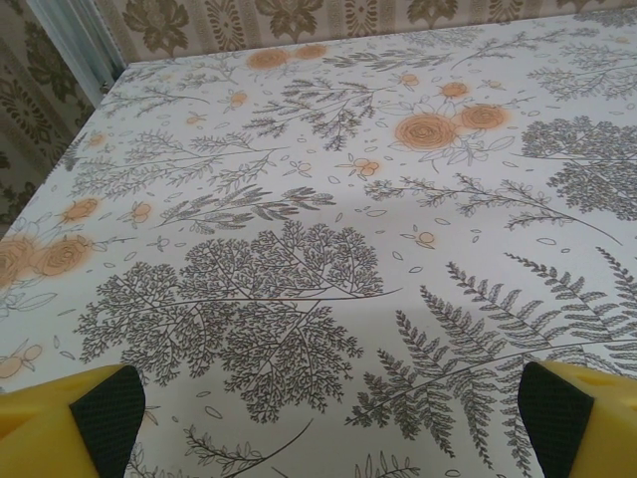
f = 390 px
I need to know which of the spot at pixel (117, 124) and the spot at pixel (487, 293) is farther from the camera. Answer: spot at pixel (117, 124)
Between the spot at pixel (105, 236) and the spot at pixel (375, 179), how far is it, in metres? Roughly is fine. Number only. Answer: 0.17
What is the depth value of the spot at pixel (384, 306), in metres? Roughly is fine. Number only. Answer: 0.18
